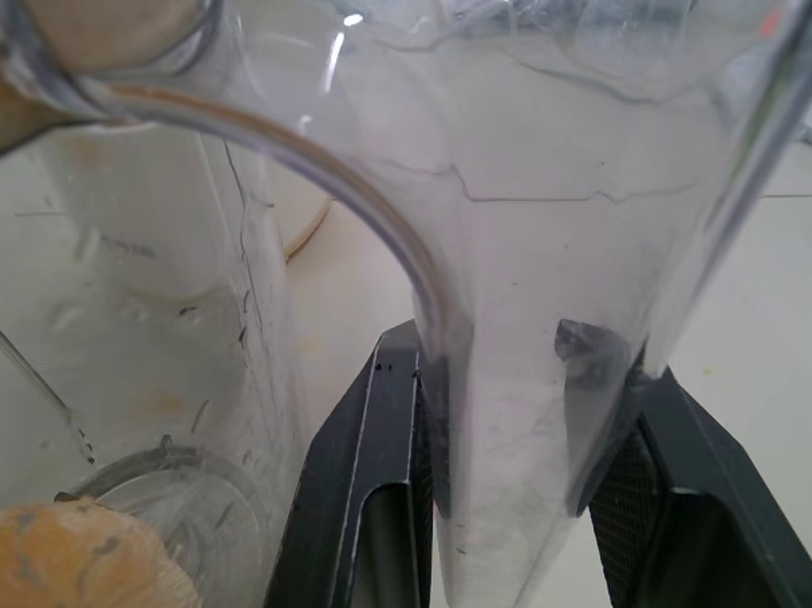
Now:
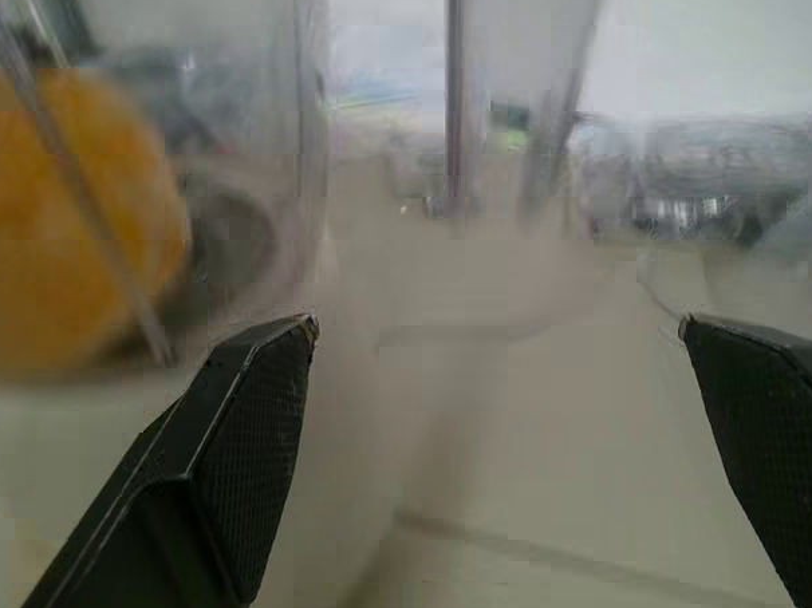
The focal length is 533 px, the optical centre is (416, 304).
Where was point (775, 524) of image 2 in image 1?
on the gripper
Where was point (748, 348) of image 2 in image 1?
on the gripper
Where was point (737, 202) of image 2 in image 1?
out of view
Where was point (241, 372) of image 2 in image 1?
on the gripper
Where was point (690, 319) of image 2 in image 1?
on the gripper
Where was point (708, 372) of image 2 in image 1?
on the gripper
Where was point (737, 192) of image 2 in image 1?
out of view
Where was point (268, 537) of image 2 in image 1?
on the gripper
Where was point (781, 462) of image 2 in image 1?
on the gripper
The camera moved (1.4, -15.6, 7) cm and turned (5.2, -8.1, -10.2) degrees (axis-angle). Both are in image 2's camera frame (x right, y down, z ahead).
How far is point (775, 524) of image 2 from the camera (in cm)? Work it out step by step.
Same point in image 1: it moves with the camera, so can't triangulate
Depth by eye: about 7.5 cm
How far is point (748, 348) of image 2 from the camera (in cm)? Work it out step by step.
Same point in image 1: it moves with the camera, so can't triangulate
Depth by eye: about 8.1 cm
